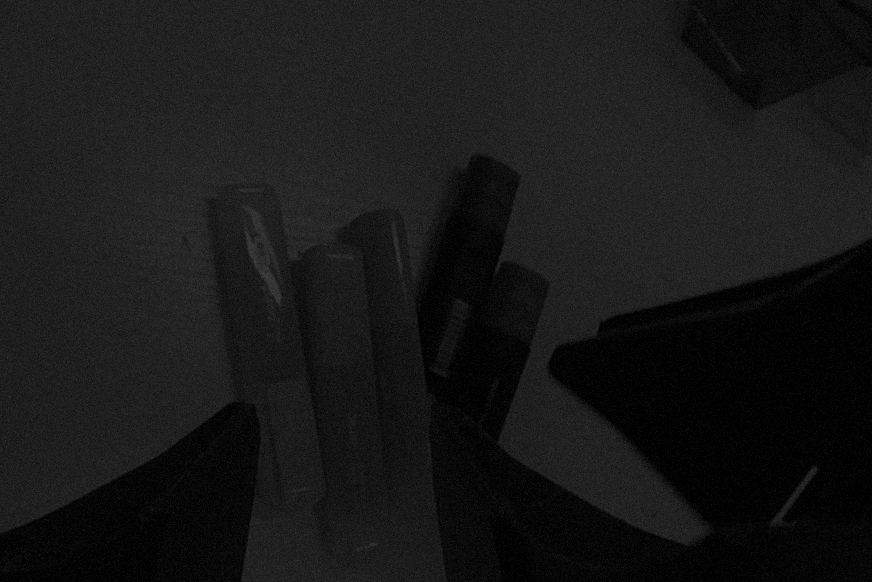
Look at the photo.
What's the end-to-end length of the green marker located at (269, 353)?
11.9 centimetres
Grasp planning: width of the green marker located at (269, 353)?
2.3 centimetres
